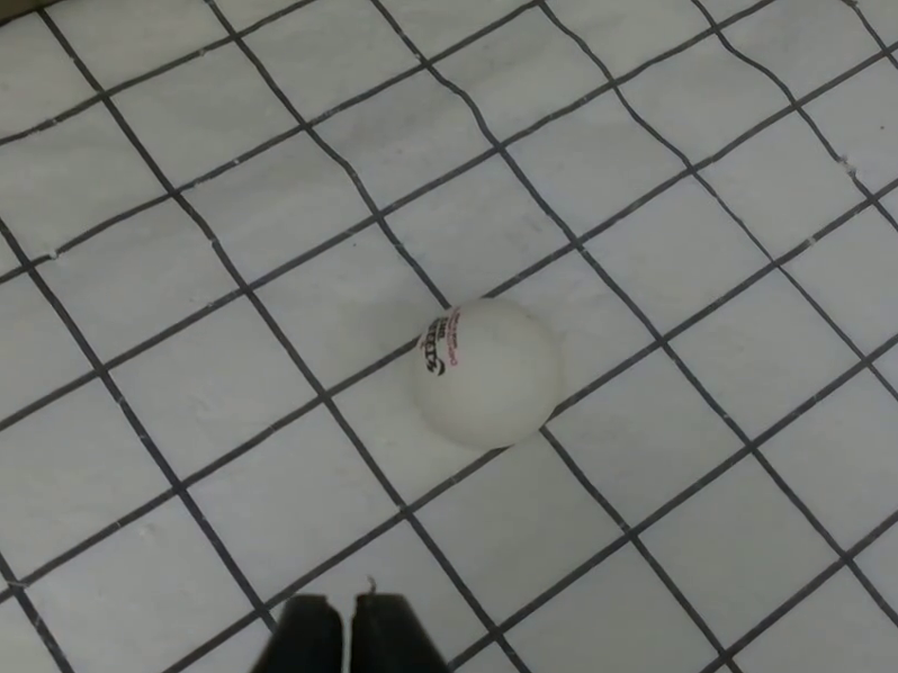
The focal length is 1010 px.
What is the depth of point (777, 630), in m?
0.277
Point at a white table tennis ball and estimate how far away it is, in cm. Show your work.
Pixel: (484, 360)
Edge pixels: (413, 385), (561, 362)
Apparent size = sqrt((561 - 413)**2 + (385 - 362)**2) = 150 px
Physical size ~ 3.8 cm
Depth = focal length * physical size / apparent size = 1010 * 3.8 / 150 = 25.6 cm
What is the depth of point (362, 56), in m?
0.331
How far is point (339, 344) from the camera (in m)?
0.293
